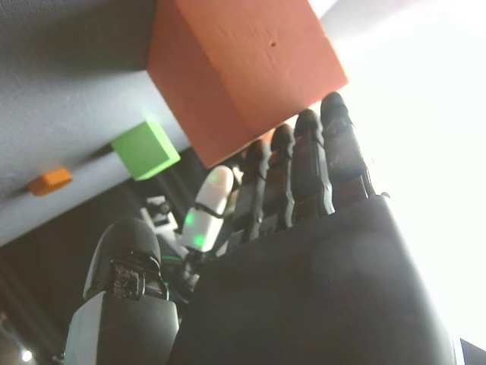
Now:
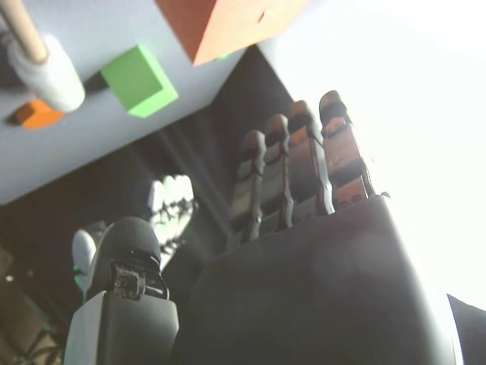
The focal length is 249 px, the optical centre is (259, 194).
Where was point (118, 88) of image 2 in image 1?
[126, 158]
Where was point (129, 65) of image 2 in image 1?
[137, 137]
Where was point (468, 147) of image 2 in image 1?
[441, 193]
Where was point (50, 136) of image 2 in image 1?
[53, 193]
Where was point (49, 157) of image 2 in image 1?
[48, 207]
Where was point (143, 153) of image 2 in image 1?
[135, 190]
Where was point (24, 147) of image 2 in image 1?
[27, 205]
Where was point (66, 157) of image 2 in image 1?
[63, 203]
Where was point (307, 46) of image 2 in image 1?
hidden
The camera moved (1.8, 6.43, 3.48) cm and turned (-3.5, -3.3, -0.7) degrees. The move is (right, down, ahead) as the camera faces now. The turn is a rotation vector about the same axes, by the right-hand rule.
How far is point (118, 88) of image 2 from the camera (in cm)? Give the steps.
Match in image 1: (126, 158)
Lens distortion: small
Corrected for the turn = (126, 158) rotated by (3.5, 3.3, 0.7) degrees = (143, 142)
Parallax in y = 142 - 88 = 54 px
Pixels from centre = 142 - 194 = -52 px
Depth = (focal length · move down - pixels from centre · move ahead) / parallax = (249 · 6.43 - (-52) · 3.48) / 54 = (1601.07 - (-180.96)) / 54 = 1782.03 / 54 = 33.0 cm
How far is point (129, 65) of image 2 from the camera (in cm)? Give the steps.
Match in image 1: (137, 137)
Lens distortion: small
Corrected for the turn = (137, 137) rotated by (3.5, 3.3, 0.7) degrees = (153, 121)
Parallax in y = 121 - 65 = 56 px
Pixels from centre = 121 - 194 = -73 px
Depth = (focal length · move down - pixels from centre · move ahead) / parallax = (249 · 6.43 - (-73) · 3.48) / 56 = (1601.07 - (-254.04)) / 56 = 1855.11 / 56 = 33.1 cm
